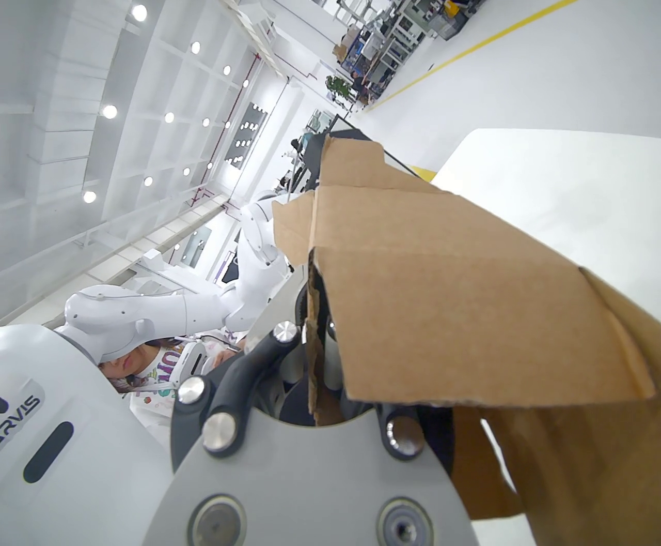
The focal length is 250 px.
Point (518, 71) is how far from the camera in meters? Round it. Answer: 1.3m
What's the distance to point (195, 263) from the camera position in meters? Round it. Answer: 5.7m
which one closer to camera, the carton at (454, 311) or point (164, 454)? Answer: The carton at (454, 311)
